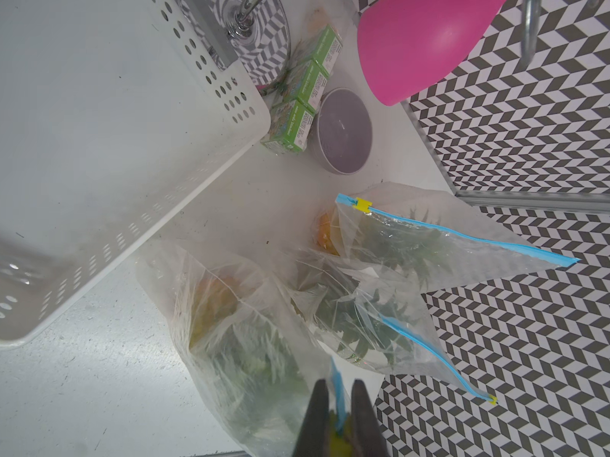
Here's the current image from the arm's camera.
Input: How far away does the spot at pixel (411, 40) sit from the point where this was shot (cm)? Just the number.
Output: 22.6
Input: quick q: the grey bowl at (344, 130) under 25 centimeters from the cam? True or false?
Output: False
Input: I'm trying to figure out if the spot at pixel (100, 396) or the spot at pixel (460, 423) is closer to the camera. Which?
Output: spot at pixel (100, 396)
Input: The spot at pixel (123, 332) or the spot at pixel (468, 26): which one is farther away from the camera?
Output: spot at pixel (123, 332)
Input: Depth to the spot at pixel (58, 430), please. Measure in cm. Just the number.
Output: 29.6
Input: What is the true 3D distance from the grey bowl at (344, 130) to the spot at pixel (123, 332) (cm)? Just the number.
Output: 41.6
